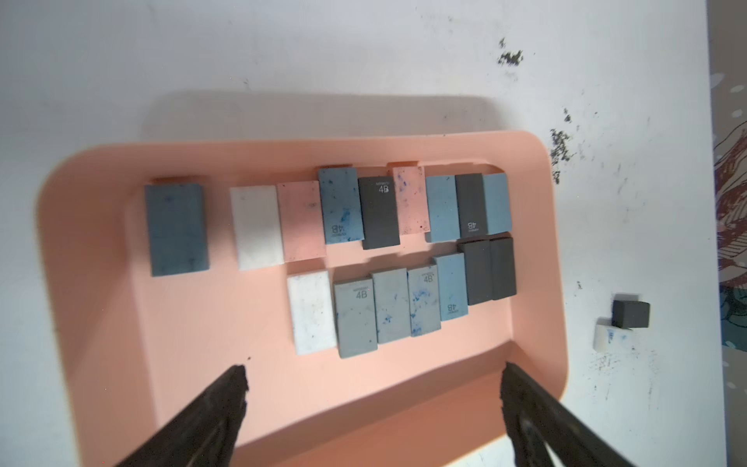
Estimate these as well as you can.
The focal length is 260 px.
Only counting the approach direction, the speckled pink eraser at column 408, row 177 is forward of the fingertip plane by 0.115 m.
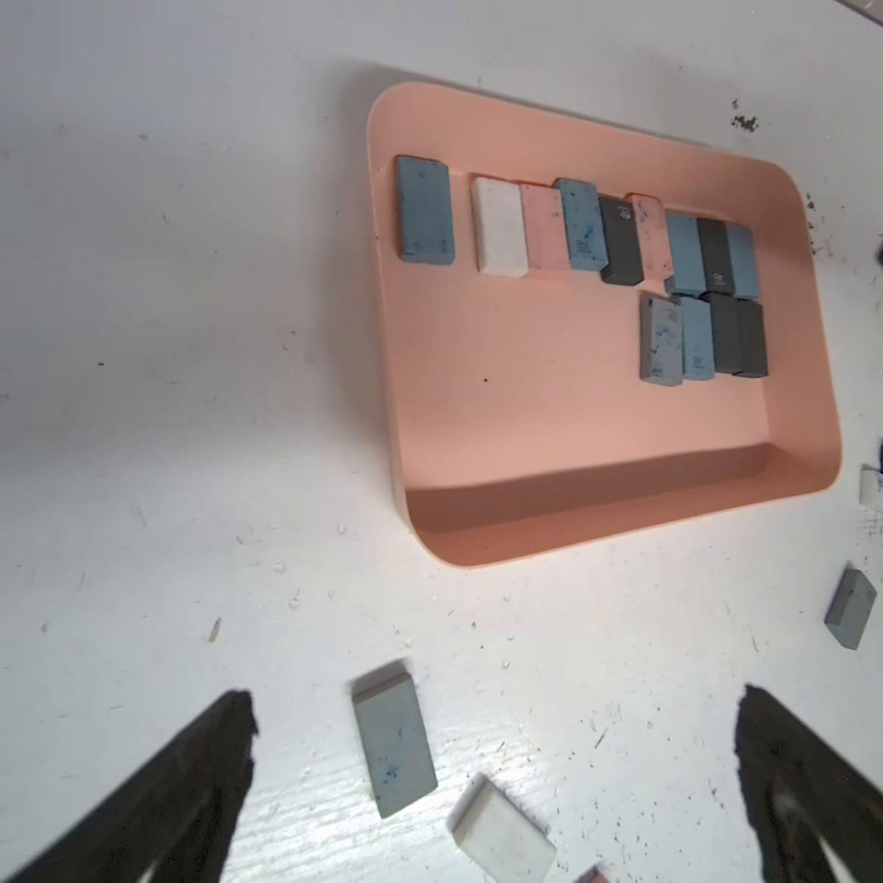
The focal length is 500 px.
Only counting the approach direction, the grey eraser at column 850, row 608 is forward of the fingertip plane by 0.185 m.
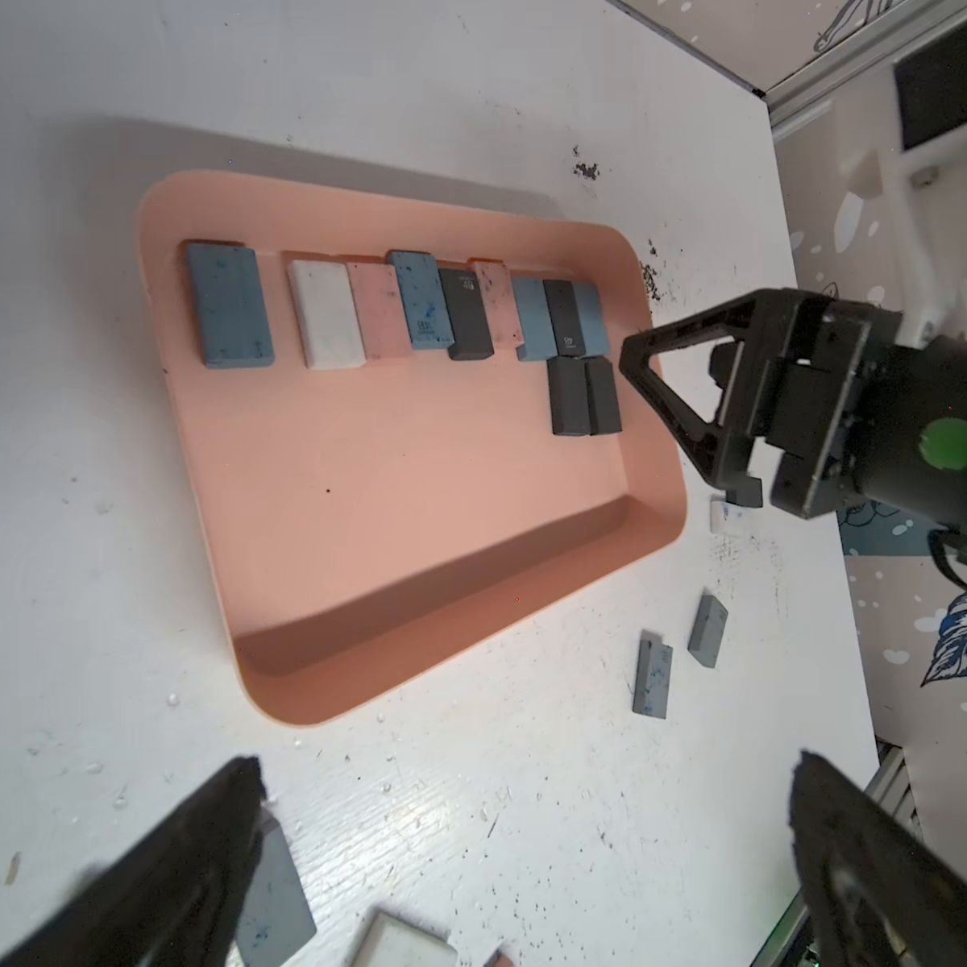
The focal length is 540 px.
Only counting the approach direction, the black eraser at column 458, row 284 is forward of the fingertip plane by 0.238 m.
